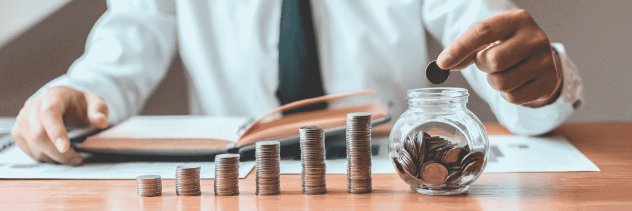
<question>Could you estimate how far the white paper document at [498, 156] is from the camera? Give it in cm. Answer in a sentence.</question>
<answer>Measured from the camera, the white paper document at [498, 156] is 64.0 centimetres away.</answer>
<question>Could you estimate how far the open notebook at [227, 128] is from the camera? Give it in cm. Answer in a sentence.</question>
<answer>Measured from the camera, the open notebook at [227, 128] is 67.2 centimetres away.</answer>
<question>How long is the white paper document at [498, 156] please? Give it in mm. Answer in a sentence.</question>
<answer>The estimated length of the white paper document at [498, 156] is 329 millimetres.</answer>
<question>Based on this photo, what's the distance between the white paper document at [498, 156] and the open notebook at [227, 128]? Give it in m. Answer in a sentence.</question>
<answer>The white paper document at [498, 156] and the open notebook at [227, 128] sit about 0.297 metres from each other.</answer>
